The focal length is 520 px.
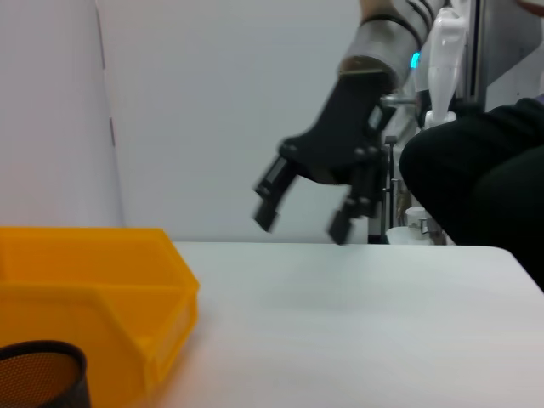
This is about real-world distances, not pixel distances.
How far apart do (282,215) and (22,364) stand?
20.30 inches

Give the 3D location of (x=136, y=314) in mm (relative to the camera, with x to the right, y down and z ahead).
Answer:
(-133, 111, 532)

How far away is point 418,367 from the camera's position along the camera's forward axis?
18.82 inches

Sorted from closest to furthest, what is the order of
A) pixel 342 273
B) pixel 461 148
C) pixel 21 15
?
pixel 21 15
pixel 342 273
pixel 461 148

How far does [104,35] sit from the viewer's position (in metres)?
0.787

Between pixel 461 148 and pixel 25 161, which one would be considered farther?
pixel 461 148

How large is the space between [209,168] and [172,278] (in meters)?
0.324

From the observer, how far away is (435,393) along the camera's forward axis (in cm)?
44.1

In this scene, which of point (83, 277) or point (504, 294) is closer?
point (83, 277)

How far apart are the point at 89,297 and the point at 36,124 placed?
0.322 metres

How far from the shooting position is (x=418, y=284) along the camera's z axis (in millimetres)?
648

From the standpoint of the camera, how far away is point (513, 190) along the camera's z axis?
3.115ft

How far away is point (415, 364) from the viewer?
0.483m

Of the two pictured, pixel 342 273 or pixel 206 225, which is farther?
pixel 206 225

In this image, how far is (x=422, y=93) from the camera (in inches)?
77.59

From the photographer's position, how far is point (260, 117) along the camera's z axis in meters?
0.782

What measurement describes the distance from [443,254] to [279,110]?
1.035 feet

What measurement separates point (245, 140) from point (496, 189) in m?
0.503

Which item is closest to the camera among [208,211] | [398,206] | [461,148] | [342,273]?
[342,273]

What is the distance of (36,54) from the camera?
2.064 ft

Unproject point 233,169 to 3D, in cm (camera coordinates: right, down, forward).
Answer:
(-5.2, -5.7, 81.2)

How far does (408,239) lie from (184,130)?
1.553 metres

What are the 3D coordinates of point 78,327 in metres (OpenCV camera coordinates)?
(-0.146, 0.095, 0.407)
